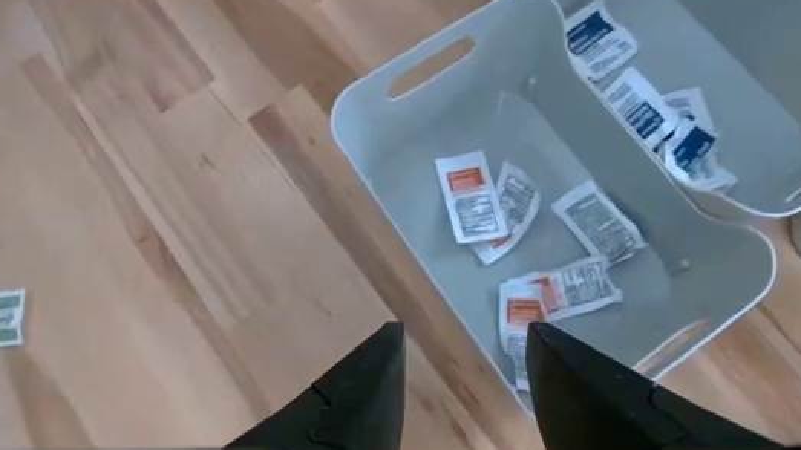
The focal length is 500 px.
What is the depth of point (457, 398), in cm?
28.7
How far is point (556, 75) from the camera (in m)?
0.291
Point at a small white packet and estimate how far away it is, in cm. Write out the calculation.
Pixel: (480, 225)
Edges: (445, 205), (495, 191)
Size in the image = sqrt((495 - 445)^2 + (205 - 191)^2) = 52 px
True size ≈ 3.2 cm
Depth = focal length * true size / size in the image = 500 * 3.2 / 52 = 30.8 cm
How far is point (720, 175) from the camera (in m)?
0.306
